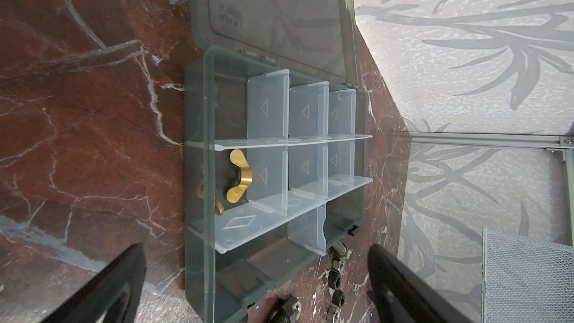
How far are you from the organizer case at (196, 243)? Measure from the fingertips.
9.1 cm, roughly.
Along the gripper's axis, how far is the brass wing nut at (240, 177) ahead of the jaws?
Approx. 11.5 cm.
How far laterally do the gripper fingers have to travel to be aligned with the brass wing nut at (240, 177)?
1.6 cm to the left.
